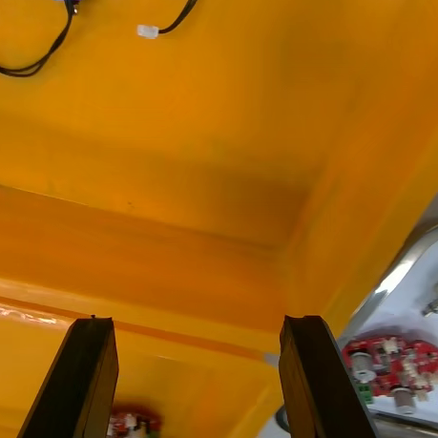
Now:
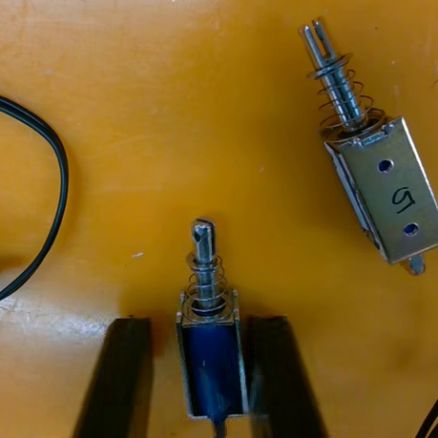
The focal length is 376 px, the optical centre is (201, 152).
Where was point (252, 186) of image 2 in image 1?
out of view
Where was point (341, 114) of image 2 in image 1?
out of view
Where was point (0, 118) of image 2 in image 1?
out of view
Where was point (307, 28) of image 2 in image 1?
out of view
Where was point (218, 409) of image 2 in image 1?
out of view
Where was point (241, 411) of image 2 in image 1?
out of view
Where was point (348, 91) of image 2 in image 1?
out of view
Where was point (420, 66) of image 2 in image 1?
out of view
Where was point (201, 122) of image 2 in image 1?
out of view
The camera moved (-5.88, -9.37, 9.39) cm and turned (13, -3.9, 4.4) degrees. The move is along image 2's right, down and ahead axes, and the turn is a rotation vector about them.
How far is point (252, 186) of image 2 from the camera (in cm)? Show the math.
Same point in image 1: out of view, so can't triangulate
Estimated depth ~ 9.2 cm
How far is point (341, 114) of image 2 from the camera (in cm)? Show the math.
Same point in image 1: out of view, so can't triangulate
Estimated depth ~ 7.7 cm
